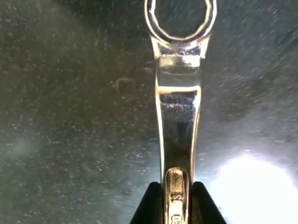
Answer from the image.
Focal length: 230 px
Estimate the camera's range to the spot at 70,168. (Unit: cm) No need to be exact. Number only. 25
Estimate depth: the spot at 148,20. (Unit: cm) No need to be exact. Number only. 24
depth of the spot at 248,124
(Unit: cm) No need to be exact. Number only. 23
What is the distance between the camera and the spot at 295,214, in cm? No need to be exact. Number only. 23
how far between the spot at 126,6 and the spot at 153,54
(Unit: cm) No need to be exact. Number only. 6
